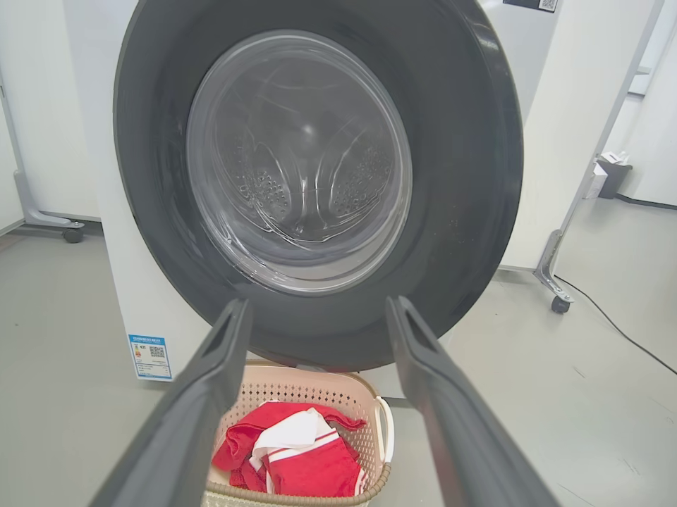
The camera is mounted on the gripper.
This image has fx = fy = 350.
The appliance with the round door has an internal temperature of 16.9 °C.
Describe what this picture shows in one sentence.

Between the two fingers of a gripper, a basket of red and white clothes sits on a grey floor in front of a white front-loading washing machine with a large dark round door.

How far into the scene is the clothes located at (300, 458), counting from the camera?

The clothes located at (300, 458) sits about 16.5 inches away.

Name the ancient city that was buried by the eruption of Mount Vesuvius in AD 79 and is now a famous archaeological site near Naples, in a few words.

Pompeii

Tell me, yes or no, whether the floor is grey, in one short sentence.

Yes, the floor is grey.

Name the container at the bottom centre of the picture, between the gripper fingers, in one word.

Basket

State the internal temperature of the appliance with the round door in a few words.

16.9 °C

